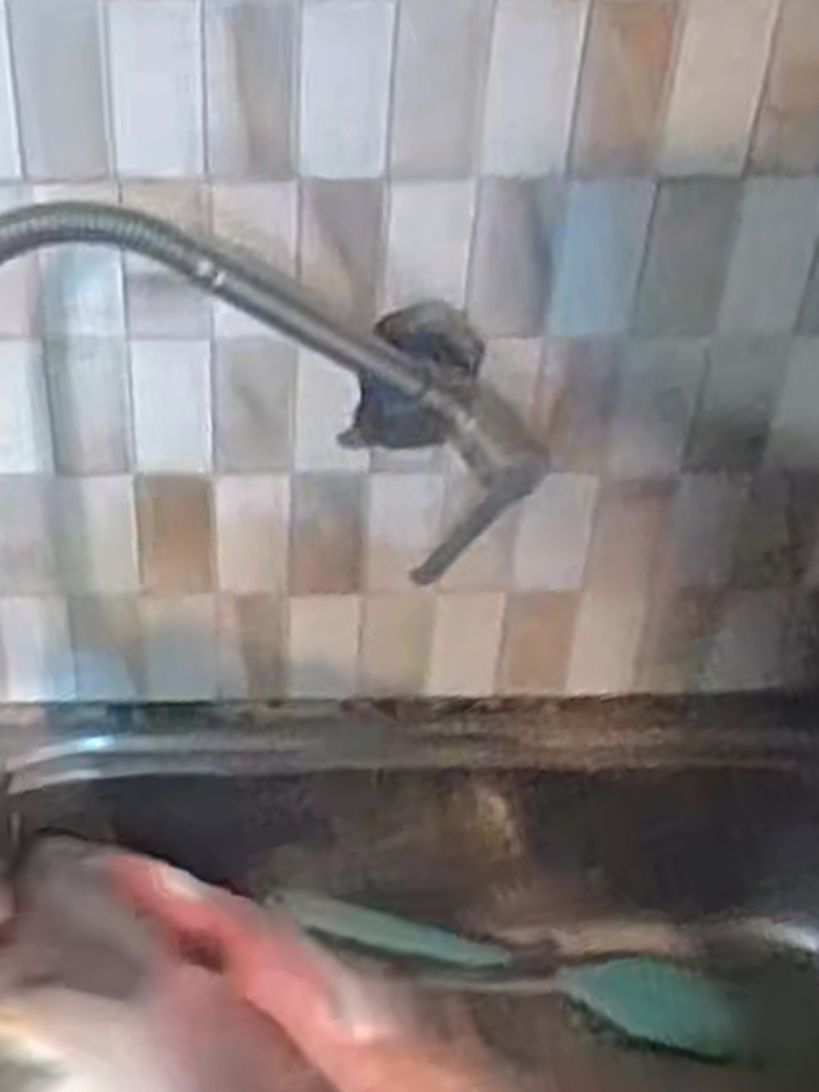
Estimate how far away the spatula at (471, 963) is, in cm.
82.2
